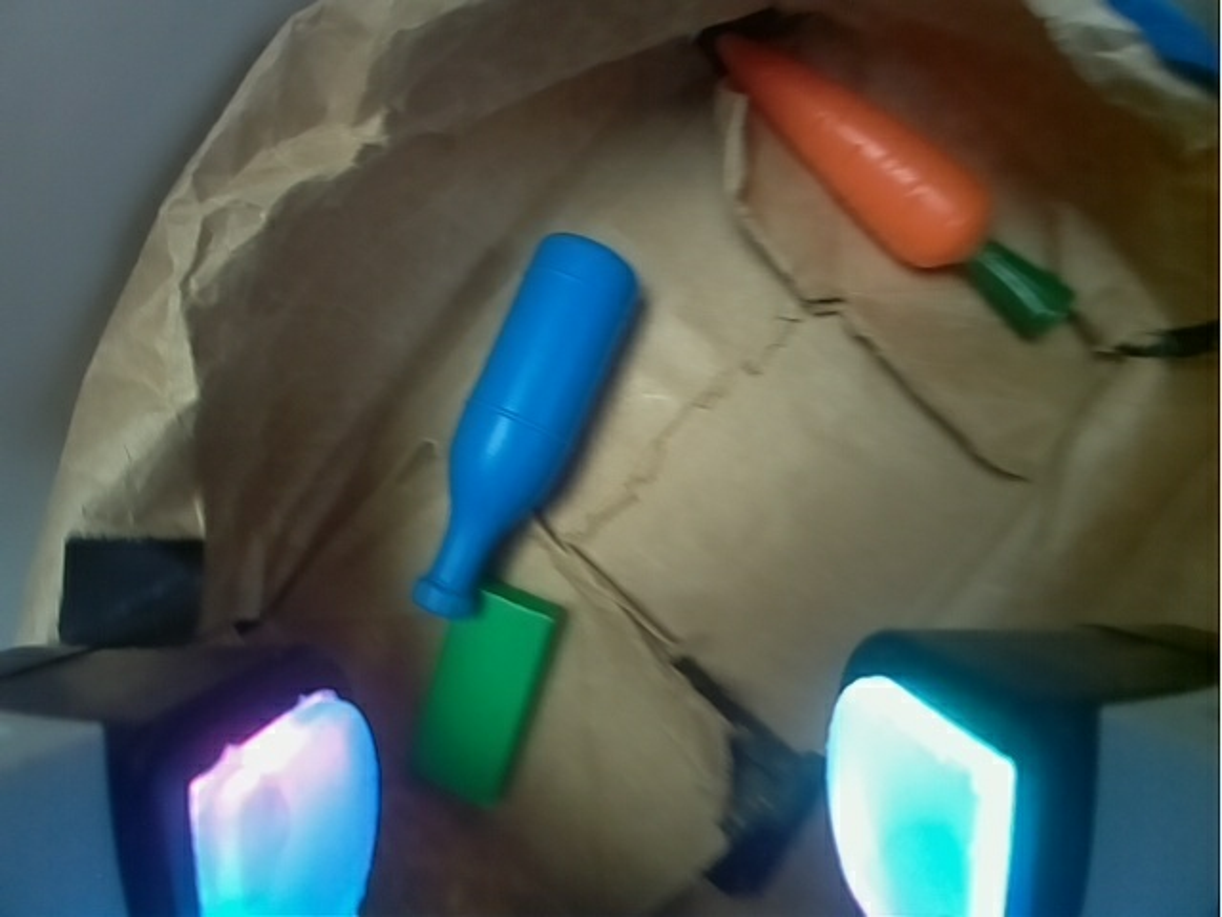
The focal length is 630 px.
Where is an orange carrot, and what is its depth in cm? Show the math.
Position in the image: (860, 153)
Opposite edges: (726, 70), (976, 243)
Size in the image = sqrt((976 - 726)**2 + (243 - 70)**2) = 304 px
Physical size ~ 9.0 cm
Depth = focal length * physical size / size in the image = 630 * 9.0 / 304 = 18.7 cm
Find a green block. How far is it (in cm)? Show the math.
Position in the image: (485, 690)
Opposite edges: (452, 794), (515, 590)
Size in the image = sqrt((515 - 452)**2 + (794 - 590)**2) = 214 px
Physical size ~ 6.5 cm
Depth = focal length * physical size / size in the image = 630 * 6.5 / 214 = 19.1 cm
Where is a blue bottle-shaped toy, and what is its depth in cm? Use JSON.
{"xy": [531, 400], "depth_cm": 17.3}
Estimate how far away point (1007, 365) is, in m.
0.183
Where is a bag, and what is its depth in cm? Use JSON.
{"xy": [841, 478], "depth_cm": 18.9}
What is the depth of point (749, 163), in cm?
19.1
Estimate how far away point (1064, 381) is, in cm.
18.0
